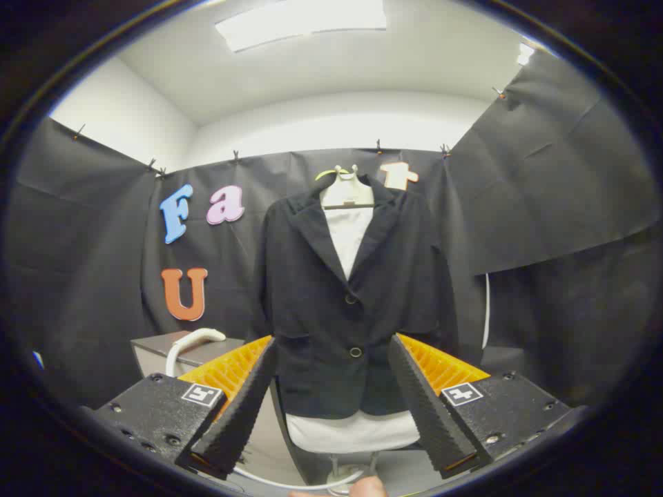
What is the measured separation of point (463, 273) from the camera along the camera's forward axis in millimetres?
867

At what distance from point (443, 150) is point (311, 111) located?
0.96m

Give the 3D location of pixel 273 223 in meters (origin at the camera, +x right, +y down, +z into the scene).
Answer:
(-0.141, -0.069, 0.530)

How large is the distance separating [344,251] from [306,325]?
7.82 inches

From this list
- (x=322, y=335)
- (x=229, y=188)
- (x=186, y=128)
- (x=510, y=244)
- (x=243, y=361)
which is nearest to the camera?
(x=243, y=361)

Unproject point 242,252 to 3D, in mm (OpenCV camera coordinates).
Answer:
(-409, 19, 970)

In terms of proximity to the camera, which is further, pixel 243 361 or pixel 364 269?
pixel 364 269

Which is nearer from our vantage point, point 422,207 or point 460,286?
point 422,207

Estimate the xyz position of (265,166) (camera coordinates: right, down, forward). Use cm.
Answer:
(-34.4, -49.2, 104.8)

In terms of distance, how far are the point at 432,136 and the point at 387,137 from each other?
0.30 meters

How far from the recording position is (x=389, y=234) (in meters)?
0.48

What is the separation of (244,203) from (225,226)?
0.16 meters

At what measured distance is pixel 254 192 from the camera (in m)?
1.02

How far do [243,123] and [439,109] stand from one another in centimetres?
151.3

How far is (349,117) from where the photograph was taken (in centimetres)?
123.4

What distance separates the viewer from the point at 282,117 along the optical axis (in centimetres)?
132.7

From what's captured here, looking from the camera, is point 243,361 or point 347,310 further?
point 347,310

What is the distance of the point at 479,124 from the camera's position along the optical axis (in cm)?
65.8

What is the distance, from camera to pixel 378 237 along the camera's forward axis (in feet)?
1.53

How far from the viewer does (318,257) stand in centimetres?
47.1

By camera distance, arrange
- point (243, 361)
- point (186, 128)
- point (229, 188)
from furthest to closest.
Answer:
point (186, 128)
point (229, 188)
point (243, 361)

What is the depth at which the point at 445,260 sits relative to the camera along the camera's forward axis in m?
0.48

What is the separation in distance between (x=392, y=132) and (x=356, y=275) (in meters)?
1.18
